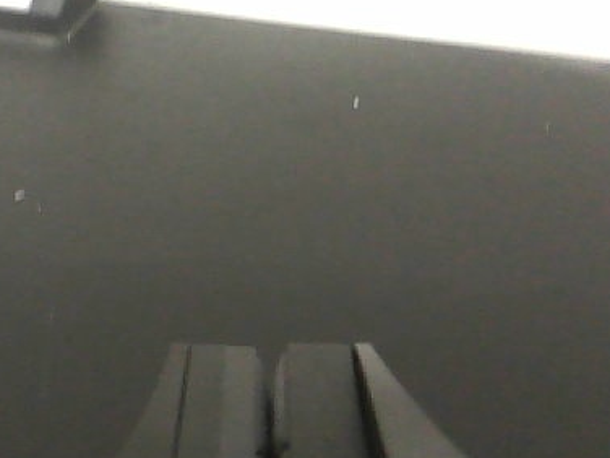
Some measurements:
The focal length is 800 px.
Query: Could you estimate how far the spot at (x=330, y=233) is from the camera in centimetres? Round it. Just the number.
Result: 55
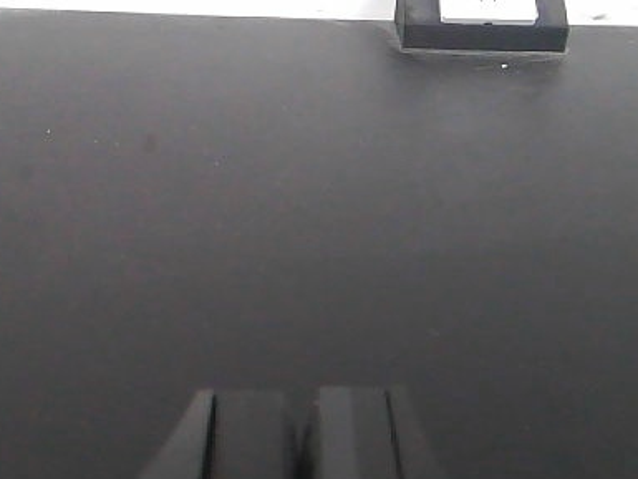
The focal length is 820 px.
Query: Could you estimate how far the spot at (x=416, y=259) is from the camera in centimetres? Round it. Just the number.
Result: 43
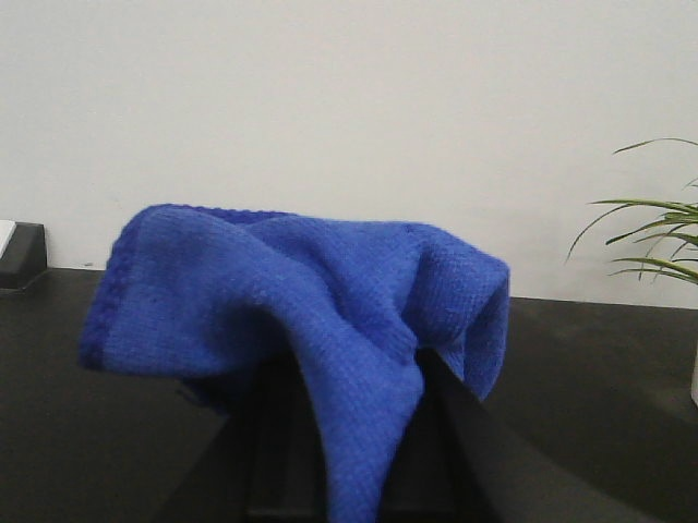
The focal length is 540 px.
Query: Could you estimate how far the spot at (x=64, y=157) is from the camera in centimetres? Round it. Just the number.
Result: 78
